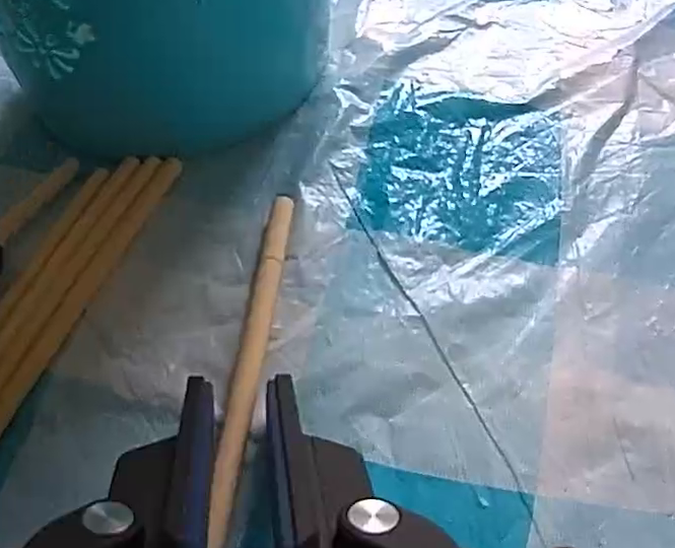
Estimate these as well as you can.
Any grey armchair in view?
No.
Give a pixel on a separate chopstick, and its distance along the optical axis in millimeters.
(266, 266), 146 millimetres
Less than 370 millimetres between the lens and pixel (257, 58)?
Yes.
Point to a checked tablecloth.
(648, 175)
